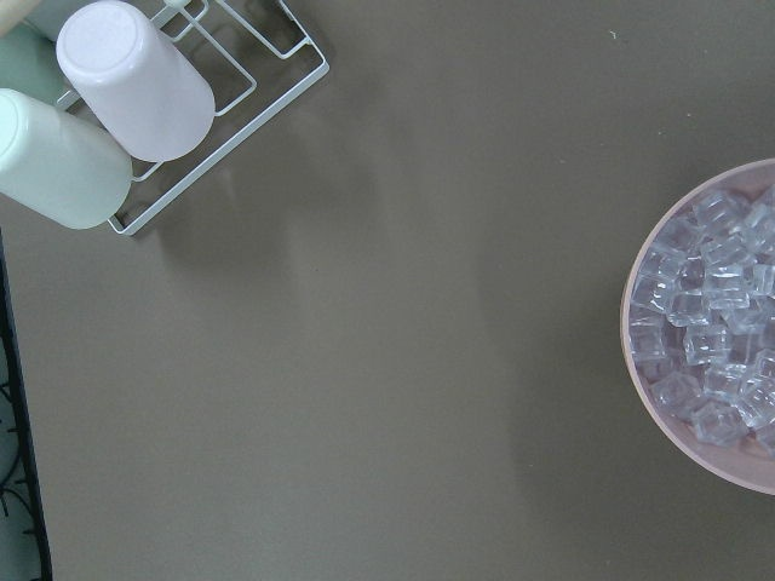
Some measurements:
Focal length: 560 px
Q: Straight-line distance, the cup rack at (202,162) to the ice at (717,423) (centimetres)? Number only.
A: 43.2
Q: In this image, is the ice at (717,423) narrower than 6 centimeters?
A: Yes.
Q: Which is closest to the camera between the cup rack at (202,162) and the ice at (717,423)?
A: ice
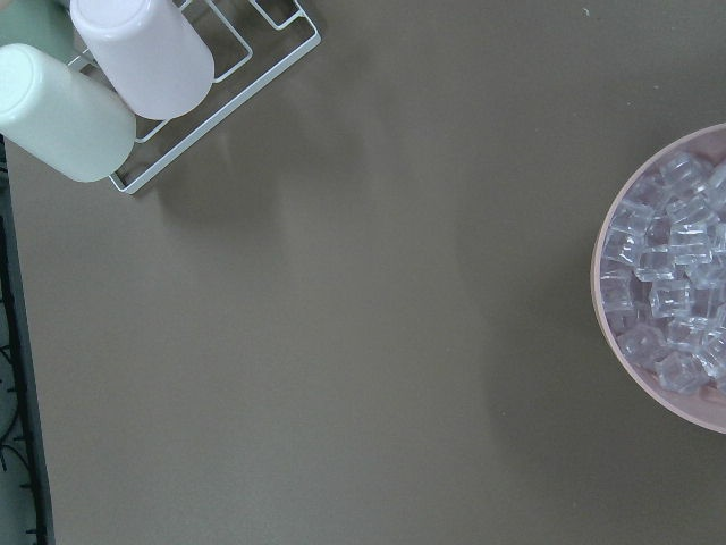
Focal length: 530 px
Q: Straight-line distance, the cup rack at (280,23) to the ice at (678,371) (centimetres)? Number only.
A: 42.9
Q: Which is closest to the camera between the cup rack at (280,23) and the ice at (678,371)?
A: ice
